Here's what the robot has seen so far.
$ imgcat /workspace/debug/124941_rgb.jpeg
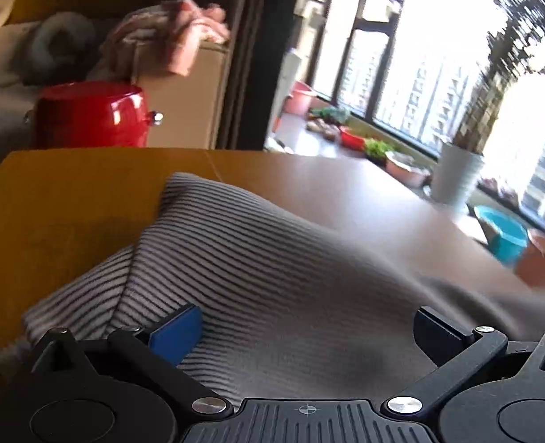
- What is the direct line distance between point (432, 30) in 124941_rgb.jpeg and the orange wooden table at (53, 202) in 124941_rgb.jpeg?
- ~114.1 inches
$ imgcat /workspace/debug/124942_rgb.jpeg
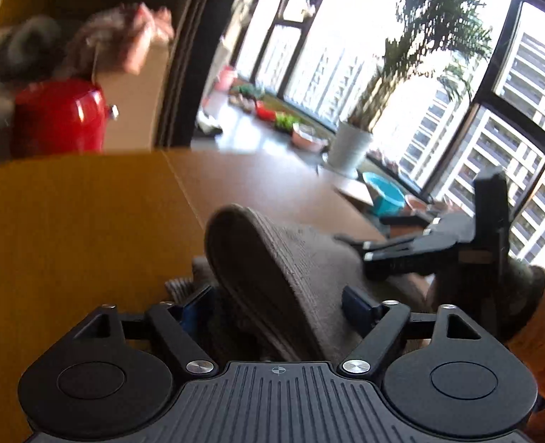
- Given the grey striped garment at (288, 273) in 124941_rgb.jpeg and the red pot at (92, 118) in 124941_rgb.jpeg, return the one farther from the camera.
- the red pot
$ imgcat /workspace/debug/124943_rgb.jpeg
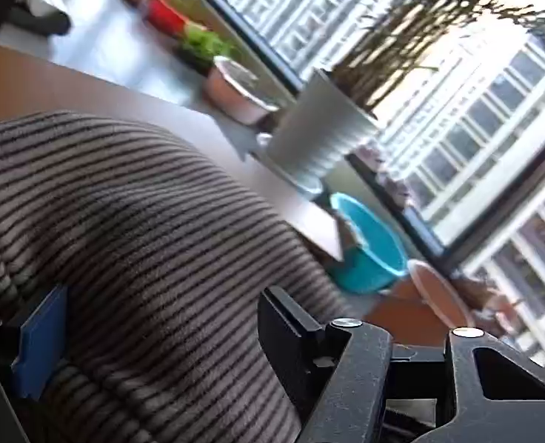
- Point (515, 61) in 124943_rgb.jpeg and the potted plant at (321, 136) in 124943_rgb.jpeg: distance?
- ~32.3 inches
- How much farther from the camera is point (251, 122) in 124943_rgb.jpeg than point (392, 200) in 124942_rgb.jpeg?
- 26.0 inches
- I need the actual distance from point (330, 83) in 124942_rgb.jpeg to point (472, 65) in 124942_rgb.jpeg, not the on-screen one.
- ~58.4 inches
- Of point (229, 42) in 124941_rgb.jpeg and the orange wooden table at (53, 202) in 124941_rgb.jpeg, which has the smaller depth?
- the orange wooden table at (53, 202) in 124941_rgb.jpeg
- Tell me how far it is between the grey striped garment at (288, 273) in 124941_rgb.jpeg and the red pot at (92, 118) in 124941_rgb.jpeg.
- ~20.0 inches
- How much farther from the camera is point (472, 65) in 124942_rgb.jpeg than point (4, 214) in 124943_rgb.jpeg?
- 42.6 inches
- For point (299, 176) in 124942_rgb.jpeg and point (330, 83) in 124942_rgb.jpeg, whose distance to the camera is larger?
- point (330, 83) in 124942_rgb.jpeg
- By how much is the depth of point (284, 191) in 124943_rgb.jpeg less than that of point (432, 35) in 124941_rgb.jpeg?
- 29.2 inches
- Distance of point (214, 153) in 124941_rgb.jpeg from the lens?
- ~16.2 inches
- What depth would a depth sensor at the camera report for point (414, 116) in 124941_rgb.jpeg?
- ~99.8 inches
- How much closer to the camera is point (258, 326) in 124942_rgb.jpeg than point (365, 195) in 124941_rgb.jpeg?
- 10.6 inches
